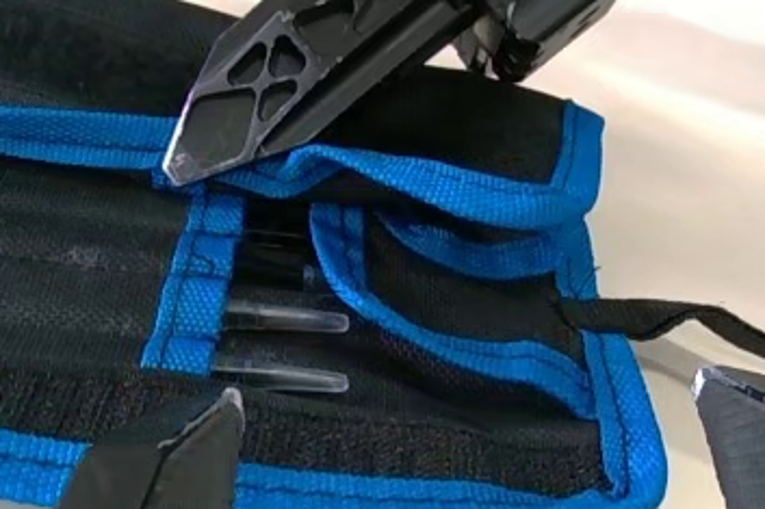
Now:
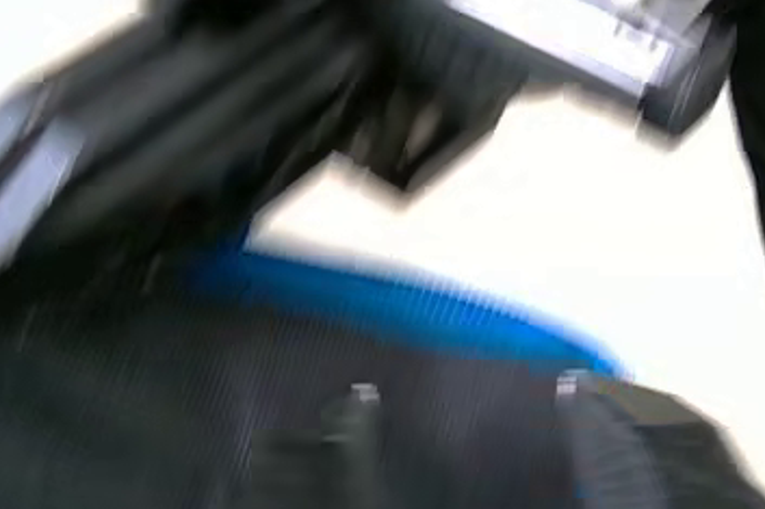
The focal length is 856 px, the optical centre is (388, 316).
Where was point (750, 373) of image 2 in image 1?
out of view
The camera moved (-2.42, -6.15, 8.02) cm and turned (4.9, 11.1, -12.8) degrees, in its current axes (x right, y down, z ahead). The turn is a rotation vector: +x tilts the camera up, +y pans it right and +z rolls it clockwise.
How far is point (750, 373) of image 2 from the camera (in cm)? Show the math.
Same point in image 1: out of view, so can't triangulate
Estimated depth ≈ 28.0 cm
